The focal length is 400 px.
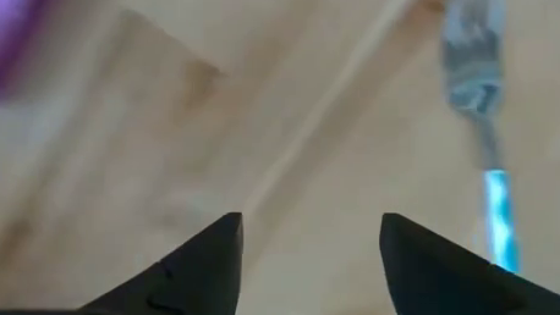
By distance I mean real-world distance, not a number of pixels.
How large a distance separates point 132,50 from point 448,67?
0.132m

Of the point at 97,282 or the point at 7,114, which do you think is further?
the point at 97,282

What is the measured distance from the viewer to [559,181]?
0.618ft

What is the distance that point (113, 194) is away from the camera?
0.177 m

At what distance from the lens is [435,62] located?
6.65 inches

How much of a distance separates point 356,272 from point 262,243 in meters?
0.050

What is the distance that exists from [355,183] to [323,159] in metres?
0.019

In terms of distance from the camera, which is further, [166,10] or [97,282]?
[97,282]

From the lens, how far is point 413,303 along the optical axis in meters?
0.085

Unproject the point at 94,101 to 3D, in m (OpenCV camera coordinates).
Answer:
(-0.077, -0.023, 0.165)

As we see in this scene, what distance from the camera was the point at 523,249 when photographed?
0.650ft

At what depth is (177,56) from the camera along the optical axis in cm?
16.2

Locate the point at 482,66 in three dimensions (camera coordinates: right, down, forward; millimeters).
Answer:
(88, -39, 170)

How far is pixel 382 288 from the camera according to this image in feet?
0.655

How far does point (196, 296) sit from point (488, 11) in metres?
0.166

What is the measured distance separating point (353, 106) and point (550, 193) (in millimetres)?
109

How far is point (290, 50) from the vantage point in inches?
6.47

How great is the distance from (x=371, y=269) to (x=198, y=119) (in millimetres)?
111

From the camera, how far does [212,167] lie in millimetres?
177

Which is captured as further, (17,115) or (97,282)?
(97,282)

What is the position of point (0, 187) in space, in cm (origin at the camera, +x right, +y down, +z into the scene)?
(-12.2, 1.3, 17.3)
